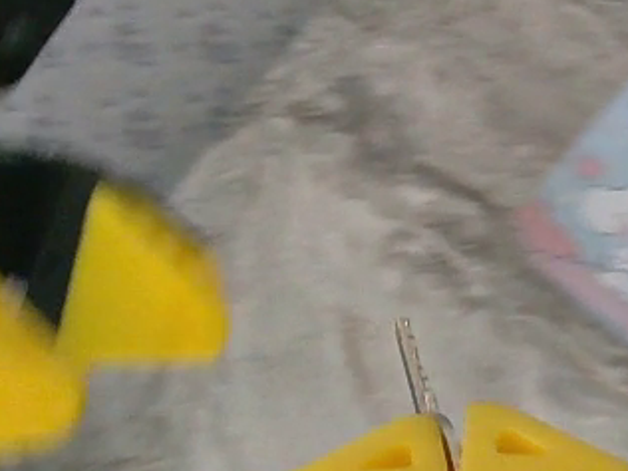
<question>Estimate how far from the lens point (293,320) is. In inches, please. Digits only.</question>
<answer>21.3</answer>
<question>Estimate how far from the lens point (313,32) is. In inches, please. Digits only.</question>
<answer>30.0</answer>
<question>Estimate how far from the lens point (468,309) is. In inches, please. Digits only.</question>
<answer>17.4</answer>
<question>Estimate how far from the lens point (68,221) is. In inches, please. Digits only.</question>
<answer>10.0</answer>
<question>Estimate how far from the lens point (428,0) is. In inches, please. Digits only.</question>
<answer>25.7</answer>
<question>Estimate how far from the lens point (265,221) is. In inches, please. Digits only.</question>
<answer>24.9</answer>
